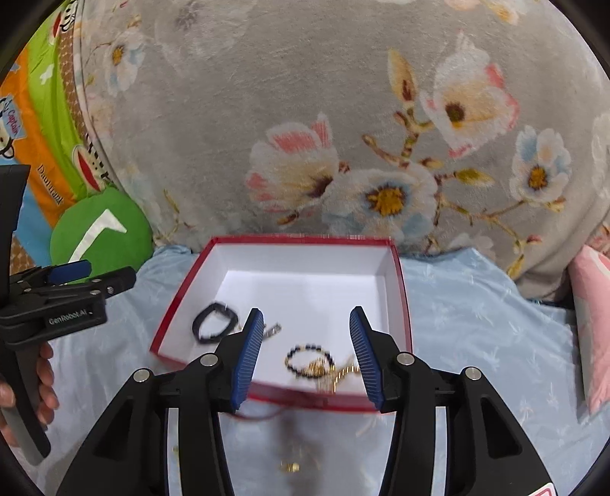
The real-world distance between pixel x=302, y=207 and the box near x=397, y=290 is approximately 231 mm.
The real-world distance between pixel x=463, y=361 and pixel x=173, y=384 is approximately 395 mm.
The real-world distance between pixel x=337, y=222 and pixel x=429, y=124 is approximately 252 mm.
The real-world distance between pixel x=286, y=126 and pixel x=465, y=163 is approximately 295 mm.
Out of the box near x=397, y=290 and pixel x=173, y=384, closest to the camera is pixel x=173, y=384.
The camera sees pixel x=337, y=222 at a depth of 455 mm.
The camera is separated from pixel x=286, y=126 by 326 mm.
Between pixel x=302, y=207 and pixel x=465, y=163, the one more in the foreground is pixel x=465, y=163.
